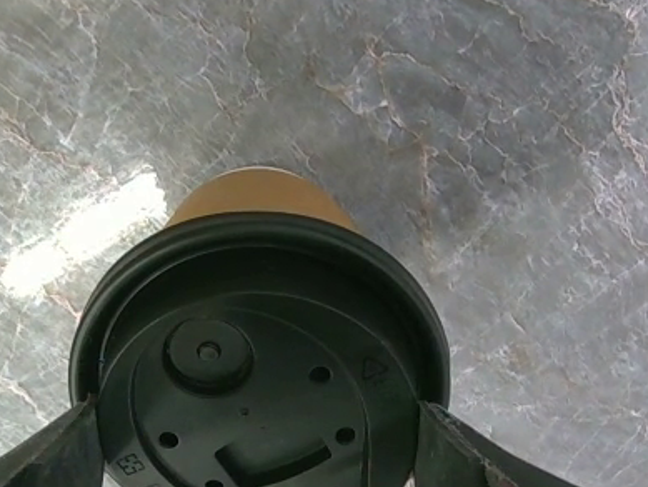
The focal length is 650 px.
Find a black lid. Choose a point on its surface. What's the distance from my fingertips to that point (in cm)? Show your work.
Where the fingertips would meet: pixel (258, 417), depth ≈ 14.9 cm
Black lid: pixel (260, 354), depth ≈ 13.3 cm
Ahead = object depth - fingertip depth = 13.3 - 14.9 = -1.6 cm
Right of the fingertips ≈ 0.1 cm
Down from the fingertips ≈ -1.5 cm
Straight-line distance = sqrt(ahead^2 + right^2 + down^2) = sqrt((-1.6)^2 + 0.1^2 + (-1.5)^2) = 2.2 cm
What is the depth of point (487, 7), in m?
0.197
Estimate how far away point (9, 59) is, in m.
0.202
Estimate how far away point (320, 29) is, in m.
0.199
